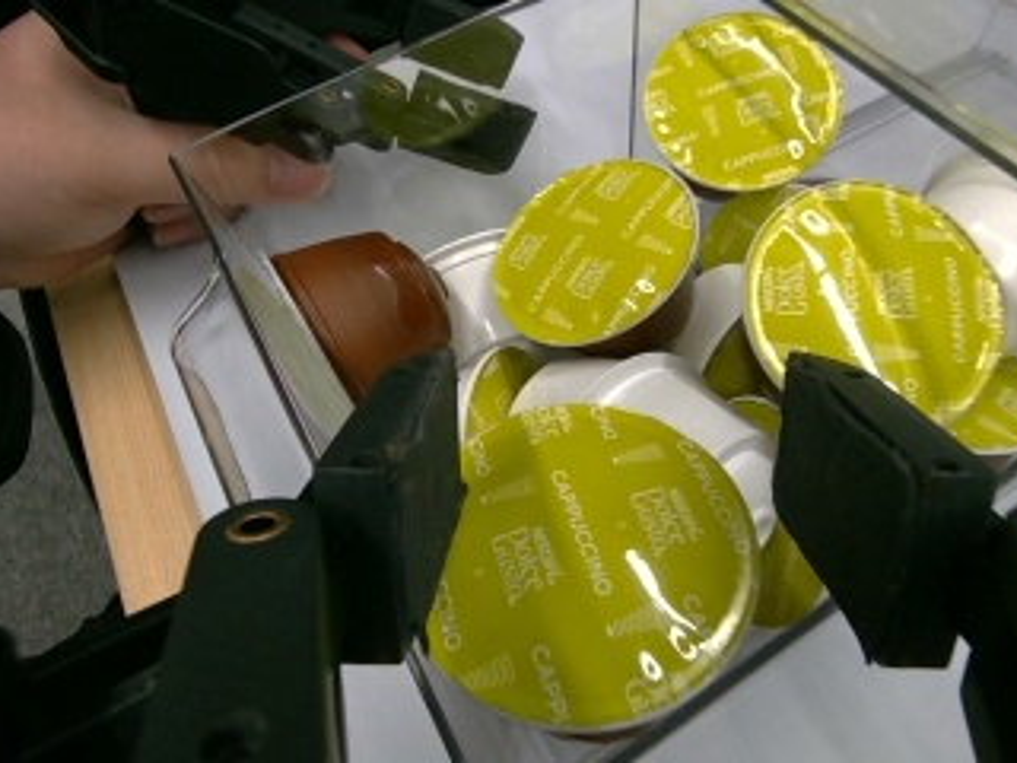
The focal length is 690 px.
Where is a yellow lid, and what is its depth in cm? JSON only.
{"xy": [742, 96], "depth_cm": 18.4}
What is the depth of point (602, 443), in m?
0.109
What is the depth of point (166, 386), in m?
0.235
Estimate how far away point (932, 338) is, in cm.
13.3
